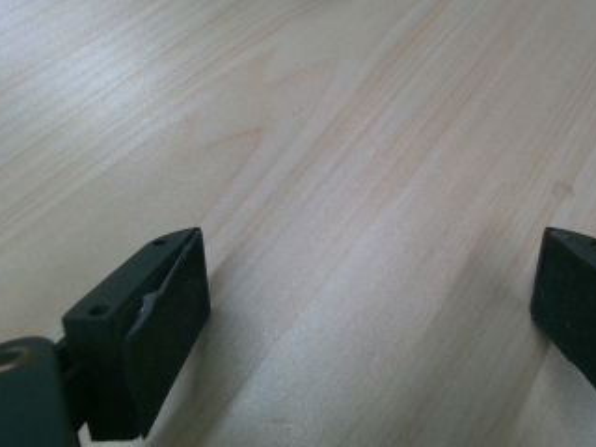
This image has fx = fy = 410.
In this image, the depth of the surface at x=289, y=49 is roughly 15.3 cm.
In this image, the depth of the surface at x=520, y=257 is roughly 10.8 cm.
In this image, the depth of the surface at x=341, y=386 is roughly 9.7 cm.
